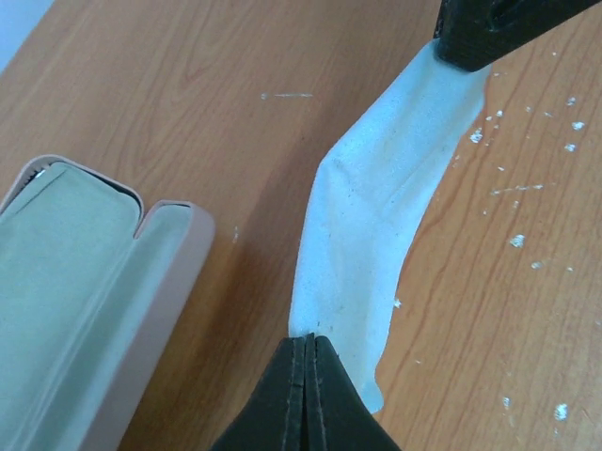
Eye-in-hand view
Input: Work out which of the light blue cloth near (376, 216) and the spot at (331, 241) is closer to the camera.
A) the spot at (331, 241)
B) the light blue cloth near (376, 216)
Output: A)
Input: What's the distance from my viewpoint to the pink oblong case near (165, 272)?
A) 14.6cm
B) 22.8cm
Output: A)
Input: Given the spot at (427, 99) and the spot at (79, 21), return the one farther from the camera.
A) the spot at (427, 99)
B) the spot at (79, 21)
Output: B)
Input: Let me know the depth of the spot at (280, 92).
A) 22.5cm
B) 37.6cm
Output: A)
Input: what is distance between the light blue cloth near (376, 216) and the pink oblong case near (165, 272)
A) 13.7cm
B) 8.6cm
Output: B)
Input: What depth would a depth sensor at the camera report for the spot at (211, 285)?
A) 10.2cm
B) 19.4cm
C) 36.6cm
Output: B)
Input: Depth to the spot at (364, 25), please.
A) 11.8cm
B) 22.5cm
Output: B)
